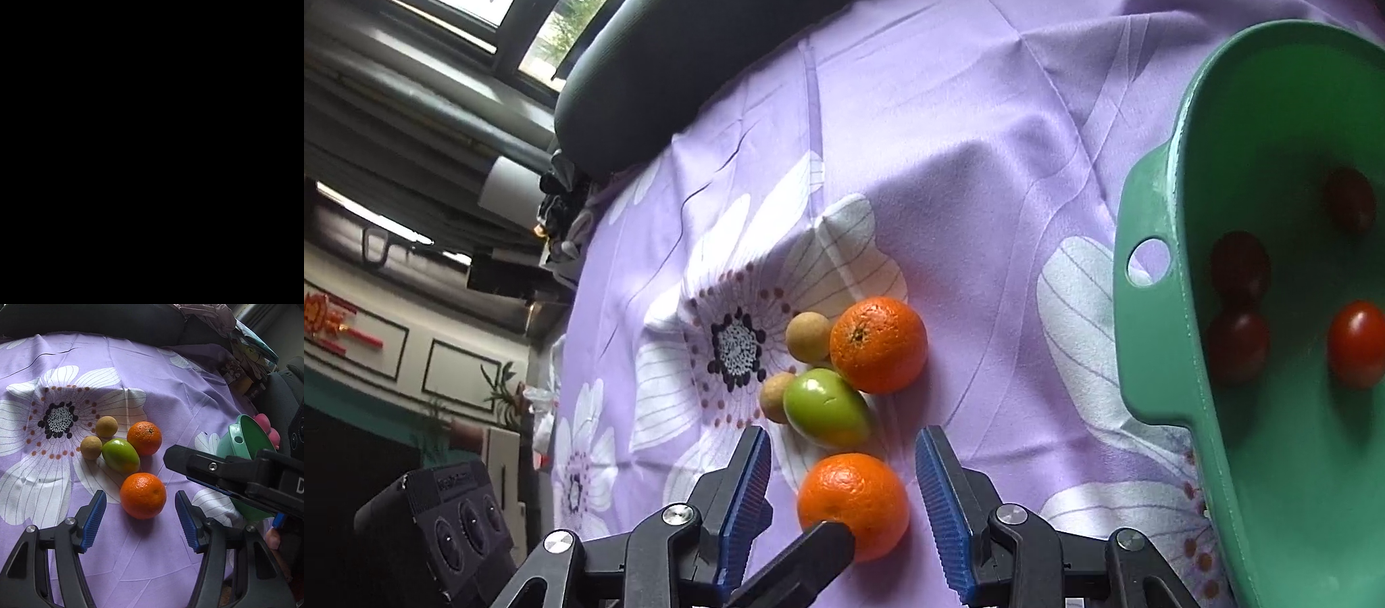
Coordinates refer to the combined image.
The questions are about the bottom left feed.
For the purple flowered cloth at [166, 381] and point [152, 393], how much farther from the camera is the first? 83 millimetres
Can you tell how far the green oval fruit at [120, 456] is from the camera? 143 millimetres
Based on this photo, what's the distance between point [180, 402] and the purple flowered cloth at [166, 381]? 100 millimetres
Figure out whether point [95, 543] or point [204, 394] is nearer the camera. point [95, 543]
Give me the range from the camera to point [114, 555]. 111 millimetres
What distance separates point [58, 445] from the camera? 142 millimetres
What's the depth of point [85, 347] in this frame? 239 millimetres
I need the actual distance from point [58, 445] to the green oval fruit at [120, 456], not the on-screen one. 78 millimetres
